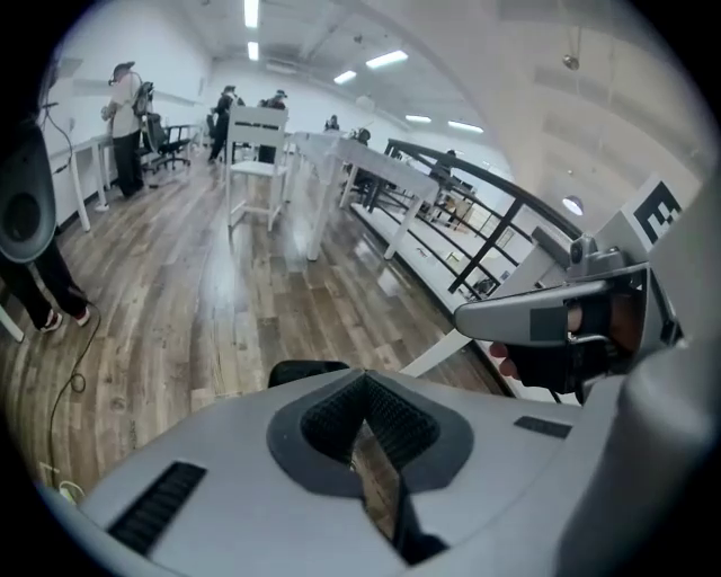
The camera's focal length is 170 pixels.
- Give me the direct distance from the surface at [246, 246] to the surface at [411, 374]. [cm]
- ~118.6 centimetres
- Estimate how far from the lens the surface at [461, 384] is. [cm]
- ~80.0 centimetres
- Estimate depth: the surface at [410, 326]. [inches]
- ~39.4 inches
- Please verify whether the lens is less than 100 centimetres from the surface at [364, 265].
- nope
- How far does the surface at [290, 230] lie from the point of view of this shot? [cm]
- ~129.6 centimetres
